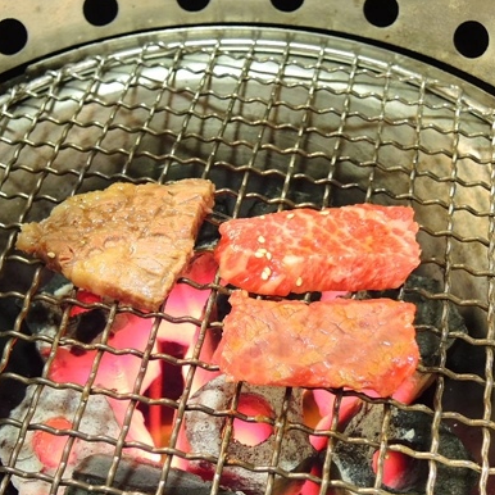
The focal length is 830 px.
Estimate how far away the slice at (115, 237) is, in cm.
29.6
